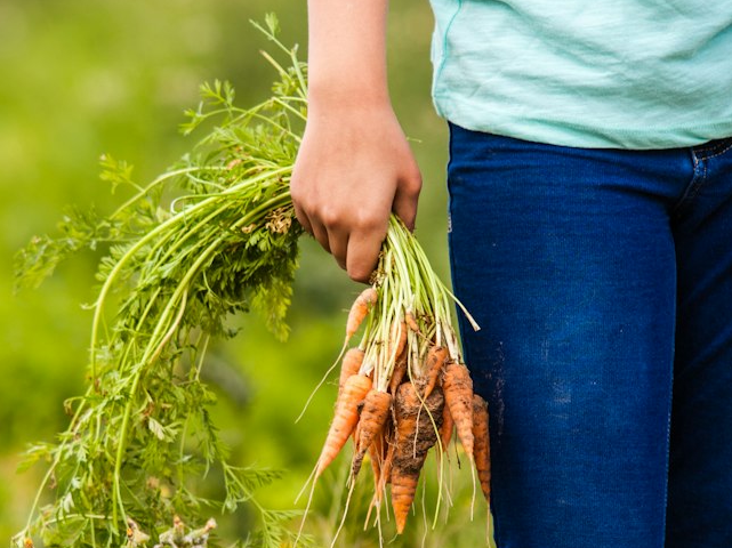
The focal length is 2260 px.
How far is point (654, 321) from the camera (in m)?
1.778
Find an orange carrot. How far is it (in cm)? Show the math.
Location: (343, 418)
Edges: (318, 476), (363, 371)
Apparent size = √((363 - 318)² + (476 - 371)²) = 114 px
True size ≈ 9.2 cm
Depth = focal length × true size / apparent size = 2260 × 9.2 / 114 = 182.4 cm
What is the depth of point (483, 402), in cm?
178.6
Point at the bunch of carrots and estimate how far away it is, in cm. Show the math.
Location: (404, 381)
Edges: (401, 529), (404, 231)
Apparent size = √((404 - 401)² + (529 - 231)²) = 298 px
True size ≈ 23.7 cm
Depth = focal length × true size / apparent size = 2260 × 23.7 / 298 = 179.7 cm
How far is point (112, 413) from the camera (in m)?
1.922
